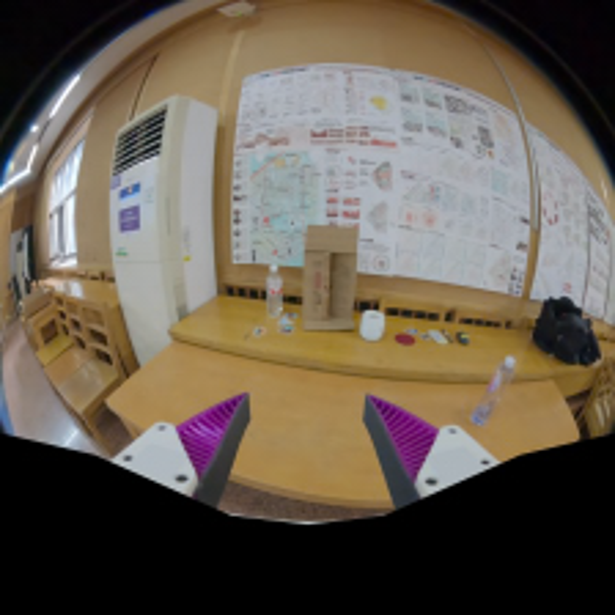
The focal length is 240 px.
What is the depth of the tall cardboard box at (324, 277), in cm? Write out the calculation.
Real span ≈ 22.2 cm
Endpoints: (303, 277), (355, 277)
Span in the image = 355 - 303 = 52 px
Depth = focal length * real span / span in the image = 240 * 22.2 / 52 = 102.5 cm
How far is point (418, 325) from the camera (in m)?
1.045
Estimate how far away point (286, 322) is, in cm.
103.0
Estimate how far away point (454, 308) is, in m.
1.088
